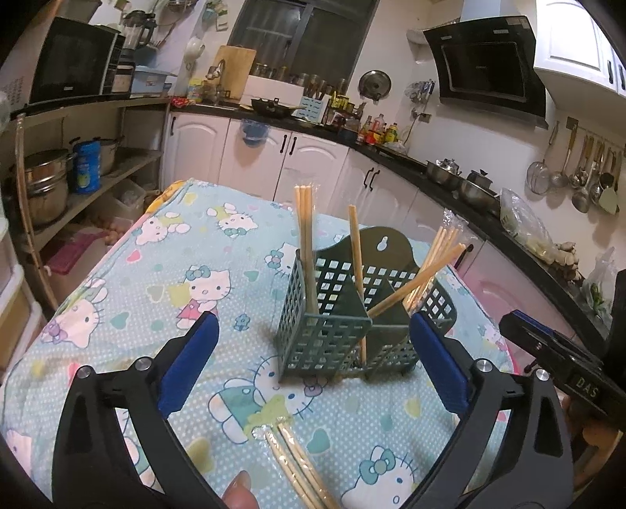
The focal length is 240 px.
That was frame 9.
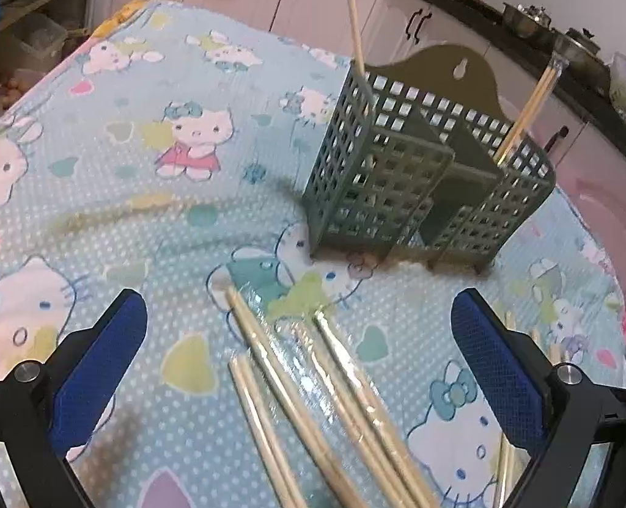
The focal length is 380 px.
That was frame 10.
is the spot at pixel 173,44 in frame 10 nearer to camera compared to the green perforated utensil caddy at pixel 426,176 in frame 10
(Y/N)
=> N
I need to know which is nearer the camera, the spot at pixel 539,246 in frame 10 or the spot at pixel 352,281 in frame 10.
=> The spot at pixel 352,281 in frame 10
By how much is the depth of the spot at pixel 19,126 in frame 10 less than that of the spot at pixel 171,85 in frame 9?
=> 36.1 inches
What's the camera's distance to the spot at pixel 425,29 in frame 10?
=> 42.4 inches
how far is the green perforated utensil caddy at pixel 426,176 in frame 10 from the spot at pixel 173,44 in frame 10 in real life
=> 15.3 inches
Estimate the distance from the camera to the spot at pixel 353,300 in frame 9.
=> 9.3 inches
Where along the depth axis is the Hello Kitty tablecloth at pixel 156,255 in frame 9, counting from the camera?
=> 12.7 inches
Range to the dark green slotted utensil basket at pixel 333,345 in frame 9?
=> 8.3 inches
